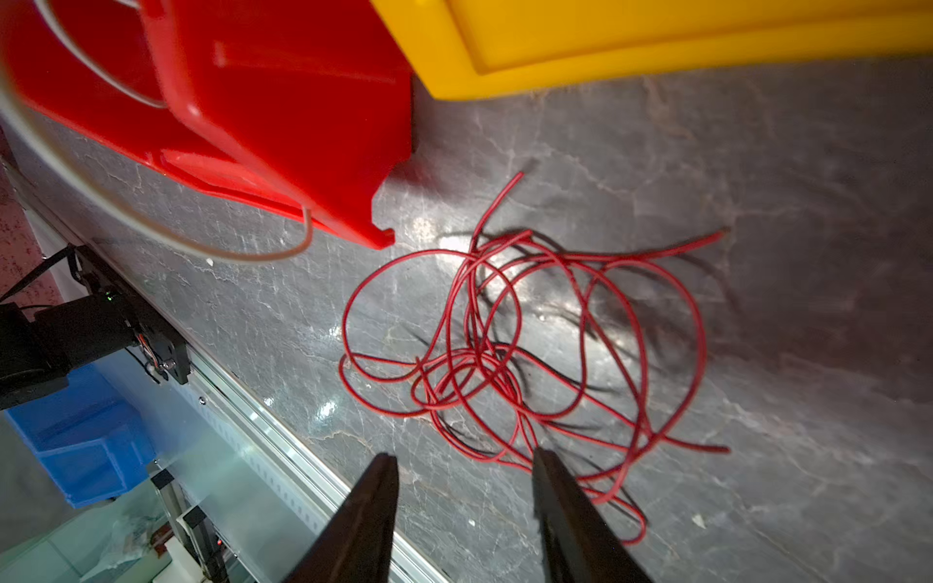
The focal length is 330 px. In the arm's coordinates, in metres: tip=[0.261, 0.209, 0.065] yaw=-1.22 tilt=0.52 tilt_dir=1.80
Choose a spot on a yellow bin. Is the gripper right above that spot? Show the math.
Yellow bin: at (481, 49)
Where the gripper would land: (527, 364)
Gap right in the image ≈ -0.005 m
Gap up in the image ≈ 0.100 m
Image right, in the arm's axes = (cos(yaw), sin(yaw)) = (cos(-1.22), sin(-1.22)) = (0.344, -0.939)
Image up, in the arm's axes = (-sin(yaw), cos(yaw)) = (0.939, 0.344)
Move = gap right * image right + gap up * image up = -0.005 * (0.344, -0.939) + 0.100 * (0.939, 0.344) = (0.092, 0.039) m
Target = tip + move = (0.261, 0.209) + (0.092, 0.039) = (0.353, 0.248) m
Distance to move = sqrt(0.092^2 + 0.039^2) = 0.100 m
Lined up (within 0.02 m)? 0.100 >= 0.02, so no
